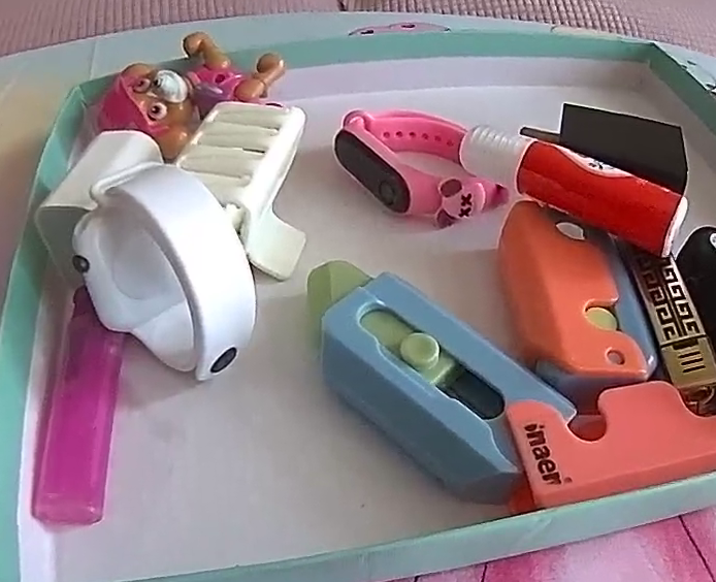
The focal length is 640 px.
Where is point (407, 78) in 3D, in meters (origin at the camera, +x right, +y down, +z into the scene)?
(0.024, -0.103, 0.294)

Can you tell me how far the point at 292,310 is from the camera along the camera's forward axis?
201mm

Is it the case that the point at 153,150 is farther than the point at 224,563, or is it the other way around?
the point at 153,150

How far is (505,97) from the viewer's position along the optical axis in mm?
294

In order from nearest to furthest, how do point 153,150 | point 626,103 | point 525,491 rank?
point 525,491 < point 153,150 < point 626,103

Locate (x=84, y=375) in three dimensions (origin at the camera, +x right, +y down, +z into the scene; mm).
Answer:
(-80, 22, 174)

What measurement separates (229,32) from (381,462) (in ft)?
0.98

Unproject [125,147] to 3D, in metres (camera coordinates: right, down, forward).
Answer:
(-0.074, -0.050, 0.196)

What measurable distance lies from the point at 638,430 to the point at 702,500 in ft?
0.09

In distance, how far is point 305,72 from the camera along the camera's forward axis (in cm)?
28.4

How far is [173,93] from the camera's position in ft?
0.80

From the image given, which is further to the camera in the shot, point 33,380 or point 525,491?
point 33,380

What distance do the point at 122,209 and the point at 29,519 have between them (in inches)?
3.38

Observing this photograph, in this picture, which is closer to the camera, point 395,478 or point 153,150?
point 395,478

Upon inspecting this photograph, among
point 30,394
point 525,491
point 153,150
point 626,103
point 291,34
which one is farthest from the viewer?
point 291,34

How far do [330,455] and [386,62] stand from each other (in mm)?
198

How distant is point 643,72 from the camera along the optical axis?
0.30 meters

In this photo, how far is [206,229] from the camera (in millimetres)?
158

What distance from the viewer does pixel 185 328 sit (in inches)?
7.44

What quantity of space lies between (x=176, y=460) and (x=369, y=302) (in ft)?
0.23

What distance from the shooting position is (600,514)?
0.14 meters

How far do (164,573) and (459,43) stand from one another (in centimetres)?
26.0

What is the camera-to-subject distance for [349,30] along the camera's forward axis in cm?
35.9
